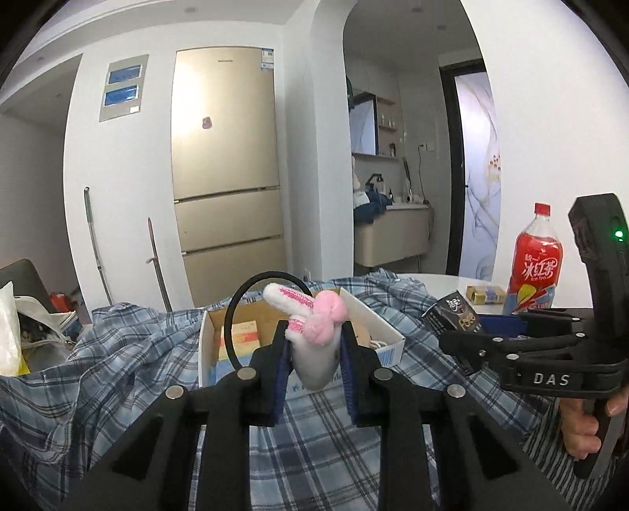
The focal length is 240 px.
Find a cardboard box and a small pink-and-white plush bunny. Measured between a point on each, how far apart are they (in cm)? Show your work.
Cardboard box: pixel (265, 315), depth ≈ 39.6 cm
Small pink-and-white plush bunny: pixel (315, 320), depth ≈ 10.7 cm
Gap in the image plane ≈ 10.2 cm
Depth gap = 39.6 − 10.7 = 28.9 cm
Straight-line distance = √(gap in the image plane² + depth gap²) = √(10.2² + 28.9²) = 30.6 cm
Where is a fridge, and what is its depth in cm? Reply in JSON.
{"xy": [226, 178], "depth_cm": 102.4}
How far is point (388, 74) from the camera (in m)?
1.78
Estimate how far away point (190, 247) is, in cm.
103.1
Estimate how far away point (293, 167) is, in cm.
158.0
